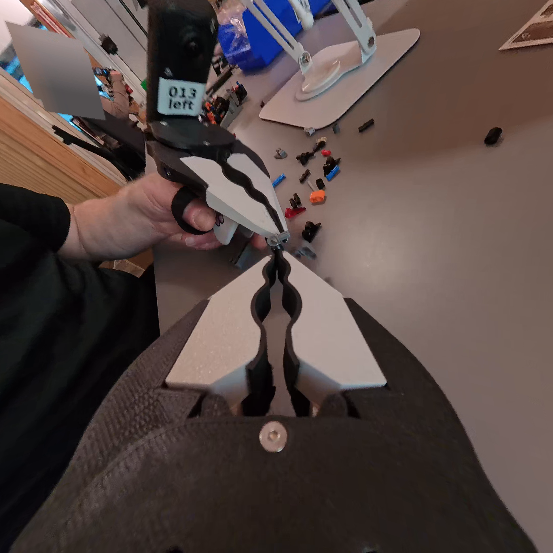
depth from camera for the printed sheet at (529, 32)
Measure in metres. 0.193
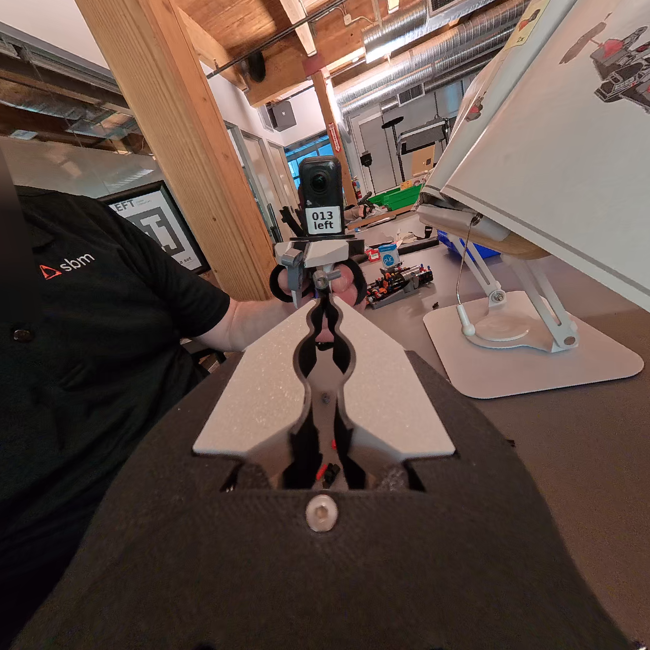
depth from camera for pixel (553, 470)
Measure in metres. 0.203
